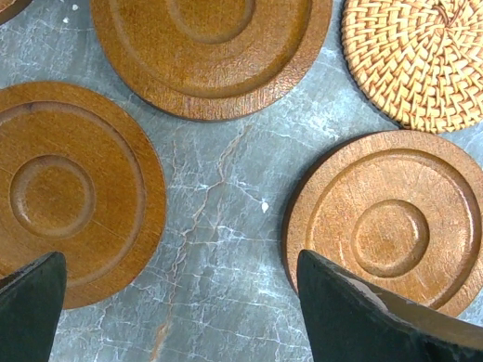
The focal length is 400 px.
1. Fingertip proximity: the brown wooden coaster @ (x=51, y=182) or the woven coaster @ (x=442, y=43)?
The brown wooden coaster
